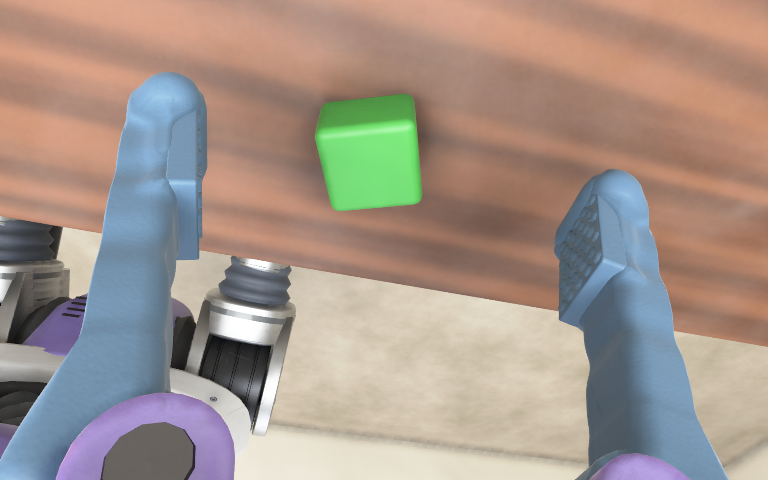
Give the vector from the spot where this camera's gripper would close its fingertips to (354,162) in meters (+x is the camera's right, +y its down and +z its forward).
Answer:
(-0.013, -0.003, 0.010)

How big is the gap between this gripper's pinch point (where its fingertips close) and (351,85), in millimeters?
36

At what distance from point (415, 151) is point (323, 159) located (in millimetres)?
27

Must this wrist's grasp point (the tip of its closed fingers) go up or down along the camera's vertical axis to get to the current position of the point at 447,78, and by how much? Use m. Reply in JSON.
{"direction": "up", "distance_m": 0.030}

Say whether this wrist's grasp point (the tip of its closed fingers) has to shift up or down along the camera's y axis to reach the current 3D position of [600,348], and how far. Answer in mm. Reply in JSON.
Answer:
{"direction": "down", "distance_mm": 43}

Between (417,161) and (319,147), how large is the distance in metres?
0.029

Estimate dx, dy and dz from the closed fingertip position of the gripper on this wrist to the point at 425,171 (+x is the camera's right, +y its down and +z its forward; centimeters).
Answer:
(1.1, -0.4, 3.7)

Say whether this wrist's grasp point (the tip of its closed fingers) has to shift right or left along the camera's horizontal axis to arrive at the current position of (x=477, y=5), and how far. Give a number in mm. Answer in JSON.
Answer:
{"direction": "right", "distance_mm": 22}

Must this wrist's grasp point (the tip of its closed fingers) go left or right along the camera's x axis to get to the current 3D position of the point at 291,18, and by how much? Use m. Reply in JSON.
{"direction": "left", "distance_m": 0.030}

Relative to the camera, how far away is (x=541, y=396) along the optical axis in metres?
1.612

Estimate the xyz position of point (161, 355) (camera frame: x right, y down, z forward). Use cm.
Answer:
(-3.1, 1.6, 6.8)

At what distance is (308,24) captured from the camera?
0.140 m

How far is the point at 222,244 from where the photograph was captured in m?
0.195

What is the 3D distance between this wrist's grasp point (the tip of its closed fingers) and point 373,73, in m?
0.035

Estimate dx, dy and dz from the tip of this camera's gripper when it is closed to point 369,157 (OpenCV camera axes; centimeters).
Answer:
(-0.8, -0.4, 0.9)

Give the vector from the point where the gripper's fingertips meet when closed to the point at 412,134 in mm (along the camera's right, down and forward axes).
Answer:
(4, -10, 4)

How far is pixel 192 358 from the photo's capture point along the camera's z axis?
62.6cm

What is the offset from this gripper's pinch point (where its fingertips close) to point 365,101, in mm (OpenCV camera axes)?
(-10, -23, 15)

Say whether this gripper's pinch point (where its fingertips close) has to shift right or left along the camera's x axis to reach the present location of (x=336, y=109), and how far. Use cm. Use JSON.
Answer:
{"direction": "left", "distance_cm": 1.8}

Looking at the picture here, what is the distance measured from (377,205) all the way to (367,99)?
33 millimetres
